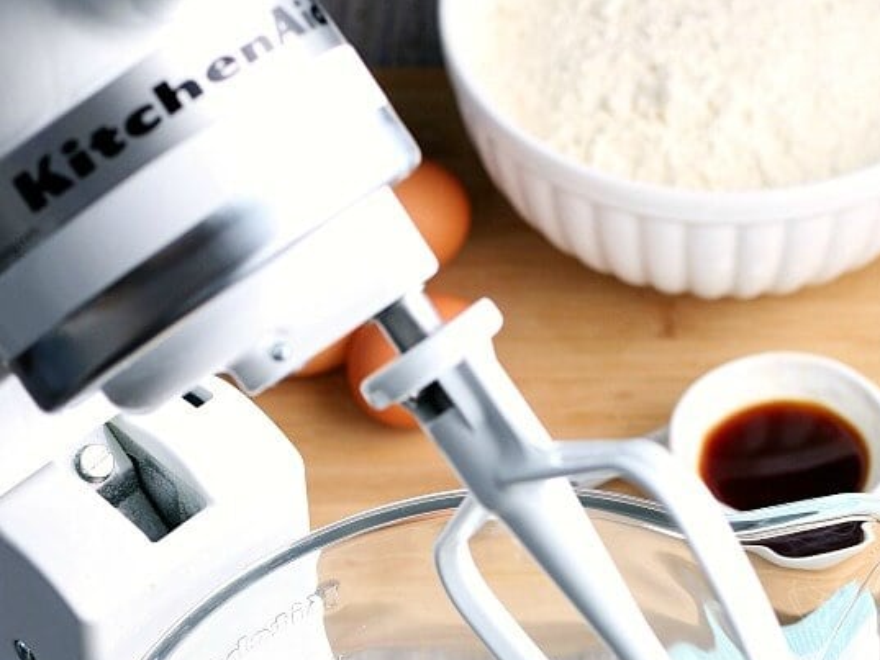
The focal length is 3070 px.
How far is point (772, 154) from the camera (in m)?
1.131
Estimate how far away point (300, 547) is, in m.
0.814
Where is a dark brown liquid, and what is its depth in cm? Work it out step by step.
Position in the image: (782, 456)
Endpoints: (700, 462), (866, 449)
Span in pixels = √((866 - 700)² + (462 - 449)²) = 167 px
True span ≈ 6.1 cm
Depth = focal length · true span / span in pixels = 3070 · 6.1 / 167 = 112.1 cm
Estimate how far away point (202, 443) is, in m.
0.792
